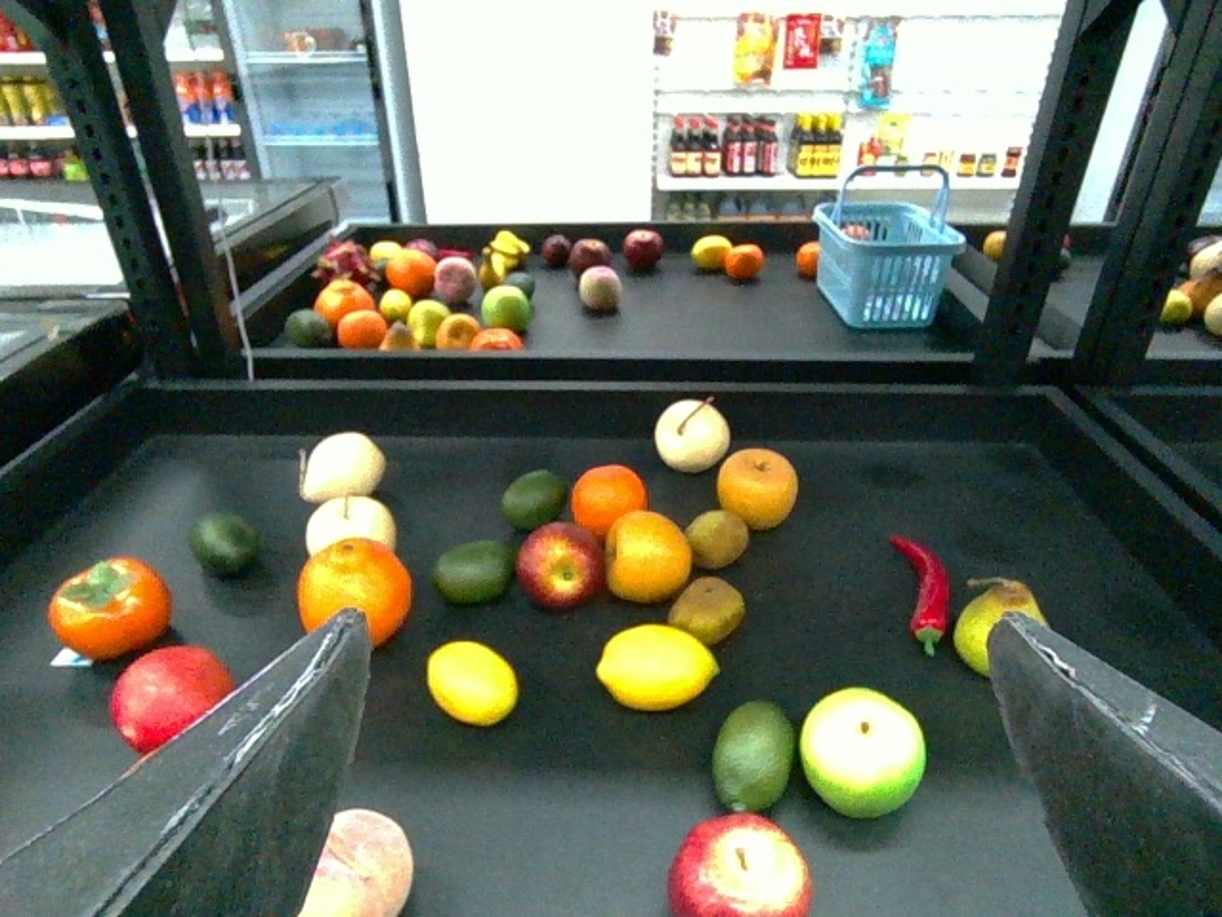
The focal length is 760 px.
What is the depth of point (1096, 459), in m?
0.864
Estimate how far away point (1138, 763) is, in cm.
7.5
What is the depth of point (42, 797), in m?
0.557
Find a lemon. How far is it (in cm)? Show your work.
Location: (655, 667)
Edges: (598, 667), (716, 667)
Span in the image = 716 − 598 = 118 px
Real span ≈ 9.7 cm
Distance from the camera = focal length × real span ÷ span in the image = 760 × 9.7 ÷ 118 = 62.5 cm
